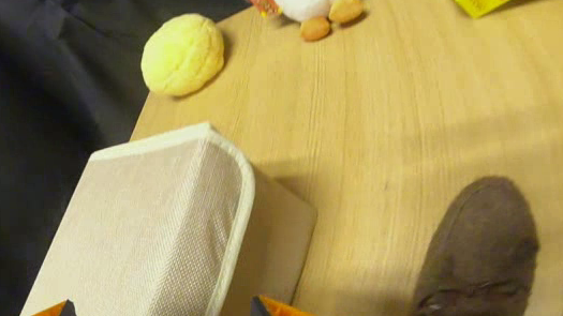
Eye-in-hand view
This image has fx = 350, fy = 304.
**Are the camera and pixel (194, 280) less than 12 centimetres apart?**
No

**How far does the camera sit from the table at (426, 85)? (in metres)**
0.358 metres

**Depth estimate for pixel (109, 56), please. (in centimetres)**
92.7 centimetres

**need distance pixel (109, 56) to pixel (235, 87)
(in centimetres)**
61.4 centimetres

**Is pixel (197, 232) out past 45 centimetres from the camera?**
No

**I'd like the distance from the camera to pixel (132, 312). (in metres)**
0.176 metres

